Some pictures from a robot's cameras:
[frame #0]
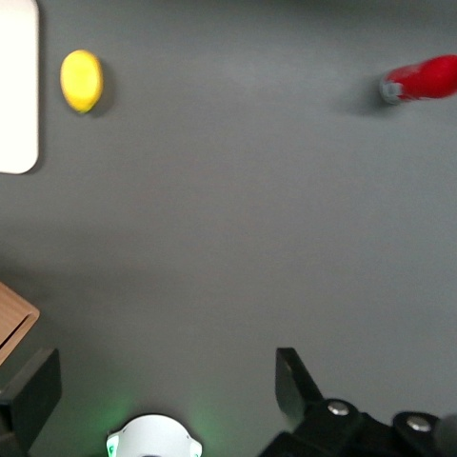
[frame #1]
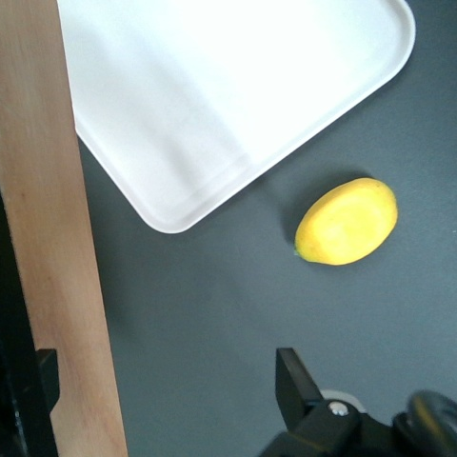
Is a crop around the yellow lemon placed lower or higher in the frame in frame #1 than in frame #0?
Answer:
Lower
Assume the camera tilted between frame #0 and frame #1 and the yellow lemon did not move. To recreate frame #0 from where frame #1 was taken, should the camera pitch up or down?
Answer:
Down
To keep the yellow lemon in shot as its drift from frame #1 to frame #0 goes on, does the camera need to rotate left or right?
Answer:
Left
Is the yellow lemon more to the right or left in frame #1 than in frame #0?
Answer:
Right
